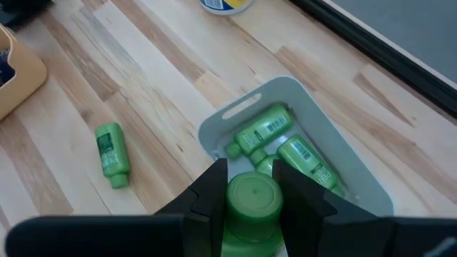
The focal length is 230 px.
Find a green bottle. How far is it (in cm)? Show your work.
Pixel: (108, 132)
Edges: (106, 123), (121, 188)
Apparent size = √((121 − 106)² + (188 − 123)²) = 67 px
Physical size ≈ 10.1 cm
Depth = focal length × physical size / apparent size = 230 × 10.1 / 67 = 34.7 cm
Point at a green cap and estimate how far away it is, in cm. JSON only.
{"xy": [119, 179], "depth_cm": 33.3}
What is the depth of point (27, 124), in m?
0.404
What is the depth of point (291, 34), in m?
0.389
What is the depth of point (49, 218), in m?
0.036
